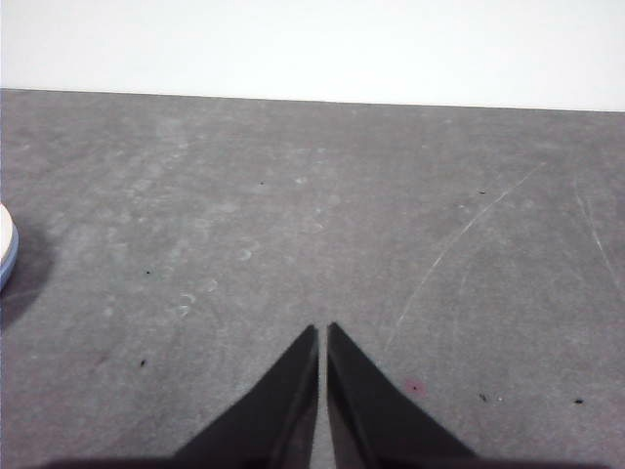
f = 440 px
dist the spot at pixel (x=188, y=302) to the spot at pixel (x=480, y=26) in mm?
567
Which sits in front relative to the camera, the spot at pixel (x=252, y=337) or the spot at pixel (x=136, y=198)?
spot at pixel (x=252, y=337)
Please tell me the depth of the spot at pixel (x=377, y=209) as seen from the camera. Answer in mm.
420
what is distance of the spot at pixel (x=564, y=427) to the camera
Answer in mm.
233
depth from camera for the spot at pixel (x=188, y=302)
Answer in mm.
305
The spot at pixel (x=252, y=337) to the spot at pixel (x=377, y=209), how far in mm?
193
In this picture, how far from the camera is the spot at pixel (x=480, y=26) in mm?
628
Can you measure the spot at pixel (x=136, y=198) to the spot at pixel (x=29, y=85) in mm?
454
